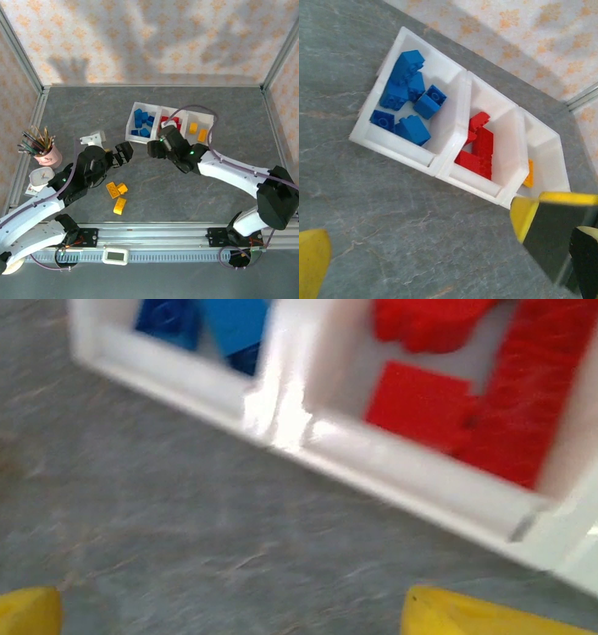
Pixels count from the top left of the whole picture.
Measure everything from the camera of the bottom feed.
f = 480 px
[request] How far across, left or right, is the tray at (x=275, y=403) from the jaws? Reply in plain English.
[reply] Looks like 1.9cm right.
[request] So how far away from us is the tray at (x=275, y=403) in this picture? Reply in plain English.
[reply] Depth: 20.5cm.
